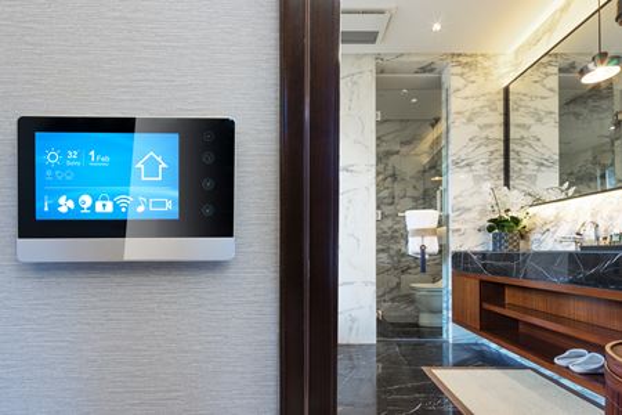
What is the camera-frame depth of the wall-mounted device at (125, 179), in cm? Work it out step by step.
Edge pixels: (17, 188), (234, 188)
True size across the view: about 23.9 cm
Apparent size = 234 - 17 = 217 px
Focal length: about 290 px
Depth = focal length * true size / apparent size = 290 * 23.9 / 217 = 31.9 cm
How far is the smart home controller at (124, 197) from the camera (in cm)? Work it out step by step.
Edge pixels: (17, 188), (234, 188)
True size across the view: about 23.9 cm
Apparent size = 234 - 17 = 217 px
Depth = focal length * true size / apparent size = 290 * 23.9 / 217 = 31.9 cm
